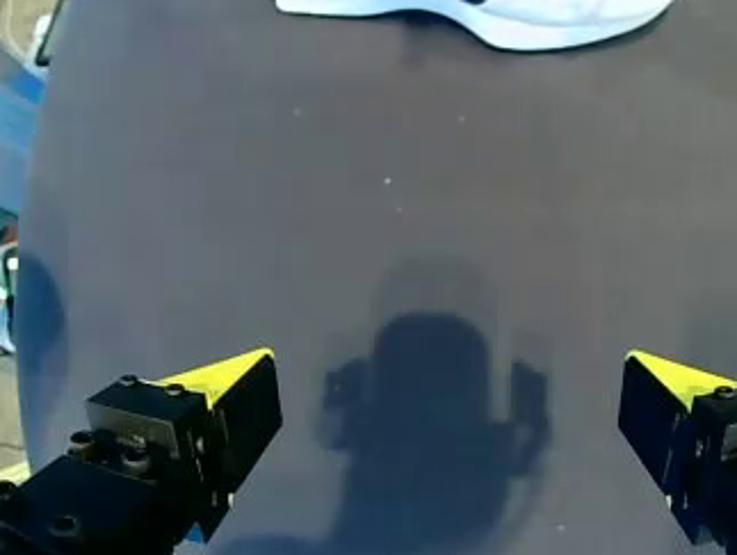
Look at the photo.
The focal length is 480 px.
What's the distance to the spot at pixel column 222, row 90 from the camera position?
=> 30.4 cm
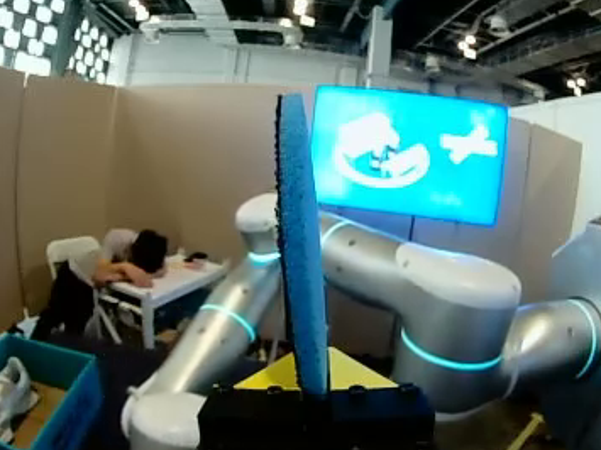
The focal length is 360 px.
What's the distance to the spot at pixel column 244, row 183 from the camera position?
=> 233.6 cm
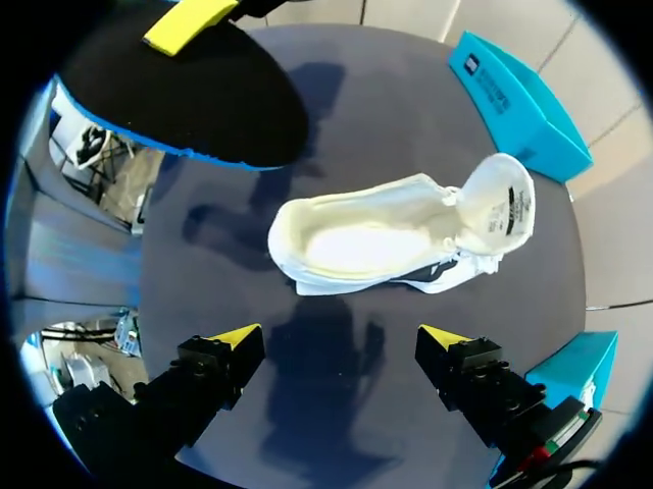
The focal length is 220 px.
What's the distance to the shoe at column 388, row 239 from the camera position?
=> 23.8 cm
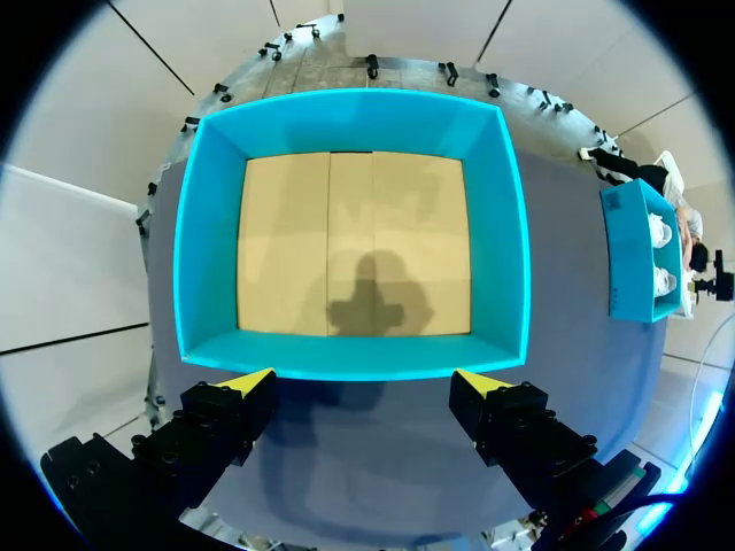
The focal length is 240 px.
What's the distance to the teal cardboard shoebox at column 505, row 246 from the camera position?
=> 24.2 cm
